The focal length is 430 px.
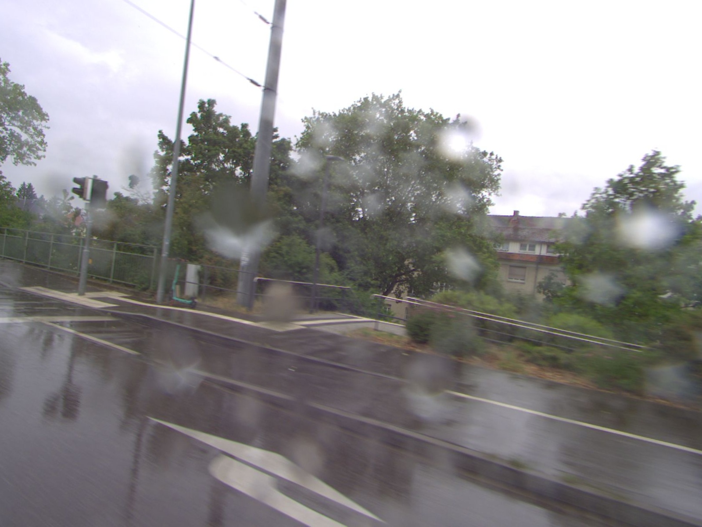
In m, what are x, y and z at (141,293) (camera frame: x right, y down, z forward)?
(-6.13, 0.83, 12.35)

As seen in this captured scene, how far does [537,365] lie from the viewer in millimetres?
8166

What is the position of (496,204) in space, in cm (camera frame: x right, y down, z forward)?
(1278, -500, 3924)

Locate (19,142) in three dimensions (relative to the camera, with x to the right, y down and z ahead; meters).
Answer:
(-25.41, -8.88, 32.06)

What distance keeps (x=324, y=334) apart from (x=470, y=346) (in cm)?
297

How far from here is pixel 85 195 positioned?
11.3 metres

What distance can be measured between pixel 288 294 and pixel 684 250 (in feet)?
37.8

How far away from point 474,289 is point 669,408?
24.3 feet

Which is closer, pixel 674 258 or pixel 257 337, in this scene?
pixel 257 337

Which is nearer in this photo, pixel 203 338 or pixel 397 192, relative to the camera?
pixel 203 338

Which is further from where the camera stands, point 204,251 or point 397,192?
point 397,192

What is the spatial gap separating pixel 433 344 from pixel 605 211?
28.9 ft

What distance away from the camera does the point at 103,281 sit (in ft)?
47.3

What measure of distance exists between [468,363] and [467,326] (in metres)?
0.72

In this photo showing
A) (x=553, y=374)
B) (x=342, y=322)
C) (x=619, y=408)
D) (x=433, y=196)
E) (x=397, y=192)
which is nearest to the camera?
(x=619, y=408)

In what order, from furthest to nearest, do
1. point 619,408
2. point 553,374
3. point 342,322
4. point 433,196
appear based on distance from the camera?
1. point 433,196
2. point 342,322
3. point 553,374
4. point 619,408

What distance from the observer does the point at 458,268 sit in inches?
563

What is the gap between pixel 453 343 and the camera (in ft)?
27.2

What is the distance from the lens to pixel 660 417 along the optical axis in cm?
707

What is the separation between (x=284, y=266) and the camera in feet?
45.4

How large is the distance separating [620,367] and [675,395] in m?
0.82

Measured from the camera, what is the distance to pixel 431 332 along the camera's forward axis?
339 inches

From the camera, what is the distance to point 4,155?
2931 centimetres
